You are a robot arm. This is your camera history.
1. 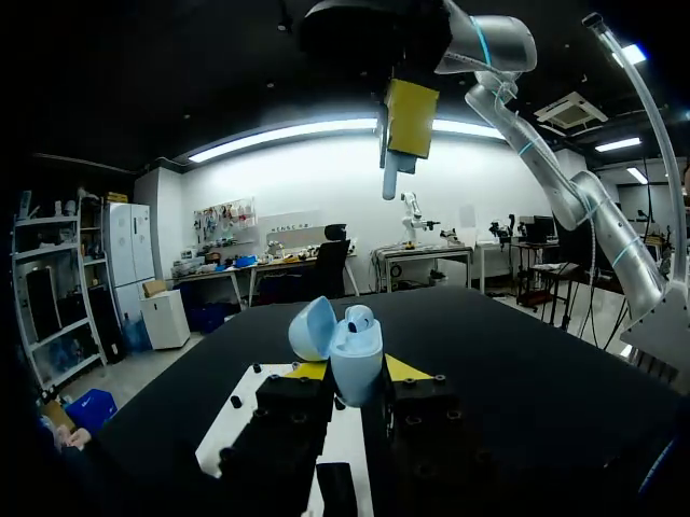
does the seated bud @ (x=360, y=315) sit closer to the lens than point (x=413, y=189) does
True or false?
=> True.
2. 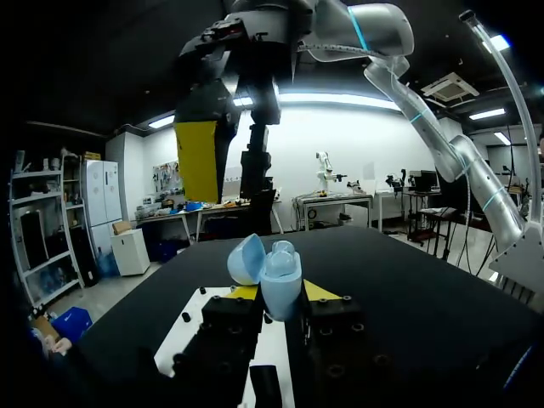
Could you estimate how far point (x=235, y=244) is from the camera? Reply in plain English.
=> The depth is 0.60 m.
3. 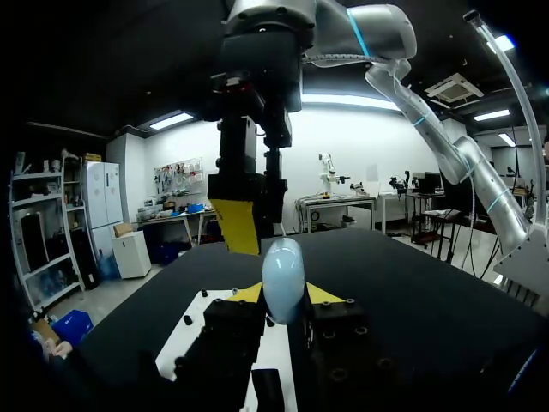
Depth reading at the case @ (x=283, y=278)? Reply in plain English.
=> Its depth is about 0.09 m.
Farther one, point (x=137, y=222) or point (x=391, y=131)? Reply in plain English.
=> Point (x=391, y=131) is further away.
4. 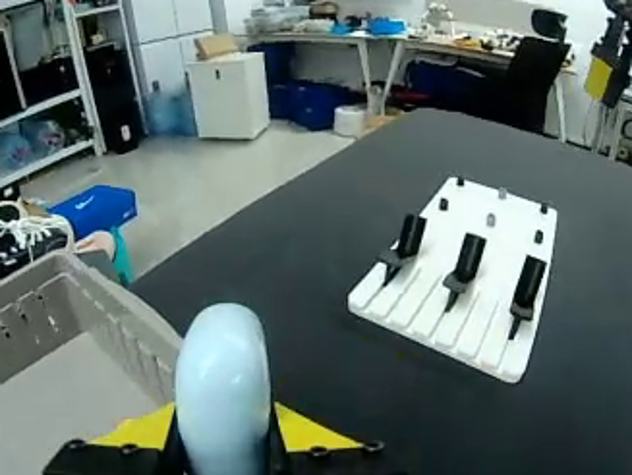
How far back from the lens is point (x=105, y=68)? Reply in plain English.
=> Point (x=105, y=68) sits about 2.68 m away.
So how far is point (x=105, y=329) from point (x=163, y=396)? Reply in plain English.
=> It's about 0.07 m.
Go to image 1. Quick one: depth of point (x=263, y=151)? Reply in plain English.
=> About 2.85 m.
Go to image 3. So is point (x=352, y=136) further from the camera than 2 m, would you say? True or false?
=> True.
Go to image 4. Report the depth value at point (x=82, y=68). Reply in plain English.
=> That's 2.49 m.
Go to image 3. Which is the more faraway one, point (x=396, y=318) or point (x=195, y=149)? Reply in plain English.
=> point (x=195, y=149)
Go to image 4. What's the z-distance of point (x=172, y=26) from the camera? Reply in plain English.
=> Roughly 2.93 m from the viewpoint.
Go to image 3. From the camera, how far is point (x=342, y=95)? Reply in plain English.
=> 2.39 m.
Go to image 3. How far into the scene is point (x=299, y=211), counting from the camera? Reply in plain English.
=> Looks like 2.71 m.
